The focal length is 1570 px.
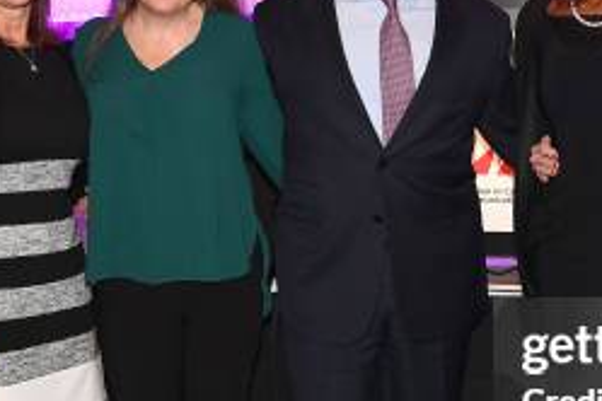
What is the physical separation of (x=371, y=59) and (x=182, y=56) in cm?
30

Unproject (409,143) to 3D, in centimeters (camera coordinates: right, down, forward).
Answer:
(17, -9, 245)

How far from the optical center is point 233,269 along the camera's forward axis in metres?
2.46

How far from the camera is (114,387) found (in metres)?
2.51

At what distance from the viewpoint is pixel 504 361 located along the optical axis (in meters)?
2.76

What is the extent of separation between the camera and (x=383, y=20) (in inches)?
98.7

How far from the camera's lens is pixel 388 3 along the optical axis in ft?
8.24

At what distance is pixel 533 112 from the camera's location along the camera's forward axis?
2477 millimetres

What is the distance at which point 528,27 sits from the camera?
2528 mm

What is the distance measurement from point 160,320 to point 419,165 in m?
0.47

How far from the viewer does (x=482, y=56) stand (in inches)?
98.6

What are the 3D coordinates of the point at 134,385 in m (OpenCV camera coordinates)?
(-0.26, 0.29, 2.49)

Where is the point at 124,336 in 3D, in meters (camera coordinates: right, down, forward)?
(-0.28, 0.21, 2.48)

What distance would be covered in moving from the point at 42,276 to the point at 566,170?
817 mm

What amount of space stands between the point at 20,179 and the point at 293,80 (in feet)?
1.49

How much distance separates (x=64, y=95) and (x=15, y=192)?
0.17 metres

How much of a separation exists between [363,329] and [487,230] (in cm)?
94

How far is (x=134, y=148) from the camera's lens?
8.03 ft
